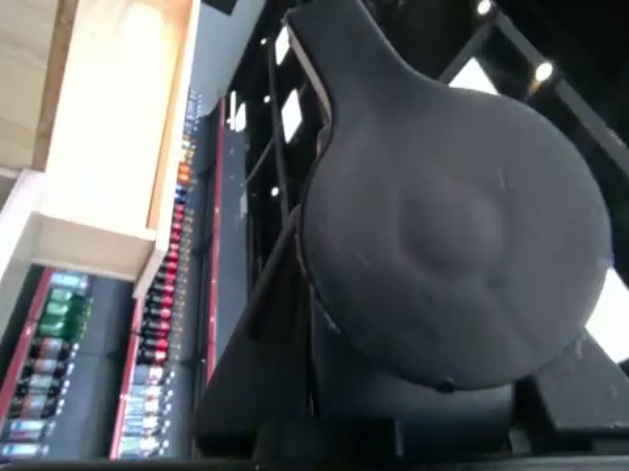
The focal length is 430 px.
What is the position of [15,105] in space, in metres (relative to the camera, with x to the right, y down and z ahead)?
(-0.346, -0.152, 0.523)

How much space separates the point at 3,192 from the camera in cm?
58.0

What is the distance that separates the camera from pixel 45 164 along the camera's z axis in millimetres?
588

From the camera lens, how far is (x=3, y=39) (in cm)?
47.0

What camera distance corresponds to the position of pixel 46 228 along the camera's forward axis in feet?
2.224

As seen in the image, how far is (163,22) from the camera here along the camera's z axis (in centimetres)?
106.4

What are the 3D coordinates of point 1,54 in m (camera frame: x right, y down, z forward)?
(-0.331, -0.193, 0.480)

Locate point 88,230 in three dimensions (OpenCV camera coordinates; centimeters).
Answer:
(-35.1, -0.7, 69.7)

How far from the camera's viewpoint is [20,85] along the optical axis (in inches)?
19.98

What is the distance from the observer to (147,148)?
89.6 centimetres

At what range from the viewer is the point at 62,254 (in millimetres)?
724

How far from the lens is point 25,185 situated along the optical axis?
1.868 ft
